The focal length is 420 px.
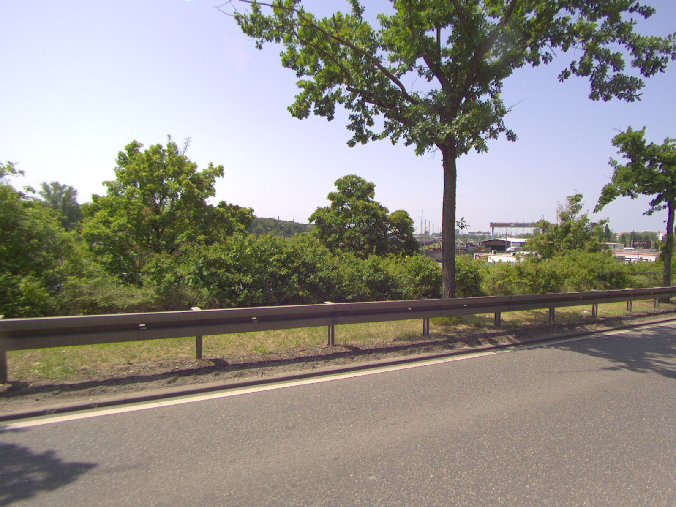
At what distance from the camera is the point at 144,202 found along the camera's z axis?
38.4 ft

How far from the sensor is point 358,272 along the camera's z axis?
37.3ft

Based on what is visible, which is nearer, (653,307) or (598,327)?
(598,327)

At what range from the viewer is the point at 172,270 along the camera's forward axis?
10950 mm

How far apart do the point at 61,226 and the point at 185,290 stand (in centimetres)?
273

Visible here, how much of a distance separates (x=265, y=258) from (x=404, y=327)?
422 cm

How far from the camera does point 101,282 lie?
827 centimetres

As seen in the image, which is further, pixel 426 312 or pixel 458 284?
pixel 458 284

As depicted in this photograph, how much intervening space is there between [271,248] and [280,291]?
113 centimetres

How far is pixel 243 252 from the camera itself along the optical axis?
32.4ft

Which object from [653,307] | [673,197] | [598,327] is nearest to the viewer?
[598,327]

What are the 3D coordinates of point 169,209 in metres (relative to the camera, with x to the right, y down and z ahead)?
(-4.80, -1.20, 11.84)

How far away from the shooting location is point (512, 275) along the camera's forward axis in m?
15.4

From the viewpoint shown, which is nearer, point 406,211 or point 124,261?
point 124,261

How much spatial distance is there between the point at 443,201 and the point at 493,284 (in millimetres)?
7189

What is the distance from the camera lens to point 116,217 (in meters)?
10.8

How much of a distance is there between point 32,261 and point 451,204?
845 centimetres

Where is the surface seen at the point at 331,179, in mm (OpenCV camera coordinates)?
(-333, -3300, 19265)

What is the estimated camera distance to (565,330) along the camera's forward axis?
8.55 m

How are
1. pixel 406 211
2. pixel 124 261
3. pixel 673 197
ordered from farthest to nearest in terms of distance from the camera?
1. pixel 406 211
2. pixel 673 197
3. pixel 124 261

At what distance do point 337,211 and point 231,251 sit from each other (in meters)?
9.92

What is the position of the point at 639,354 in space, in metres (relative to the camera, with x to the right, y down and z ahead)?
(4.81, 1.55, 6.62)

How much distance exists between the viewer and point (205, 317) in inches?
202
